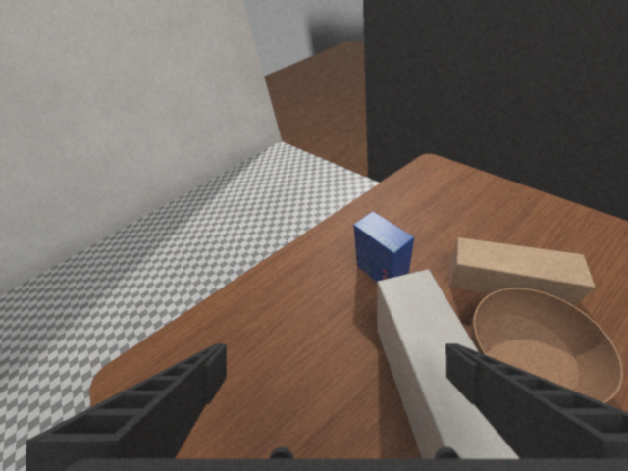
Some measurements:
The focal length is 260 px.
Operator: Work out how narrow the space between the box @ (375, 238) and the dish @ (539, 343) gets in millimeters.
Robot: 67 millimeters
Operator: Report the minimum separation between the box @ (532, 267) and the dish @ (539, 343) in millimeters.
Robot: 9 millimeters
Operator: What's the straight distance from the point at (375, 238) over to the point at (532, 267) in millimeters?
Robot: 138 millimeters
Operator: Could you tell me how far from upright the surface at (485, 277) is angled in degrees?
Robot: 0°
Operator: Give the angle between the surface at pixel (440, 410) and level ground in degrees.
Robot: 0°
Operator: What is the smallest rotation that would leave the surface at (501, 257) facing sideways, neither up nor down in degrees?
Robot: 90°
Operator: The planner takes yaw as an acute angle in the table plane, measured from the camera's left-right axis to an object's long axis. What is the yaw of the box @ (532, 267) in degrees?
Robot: 21°
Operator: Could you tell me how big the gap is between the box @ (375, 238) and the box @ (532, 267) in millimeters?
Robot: 41 millimeters
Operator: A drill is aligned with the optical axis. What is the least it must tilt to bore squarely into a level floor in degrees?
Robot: 45°
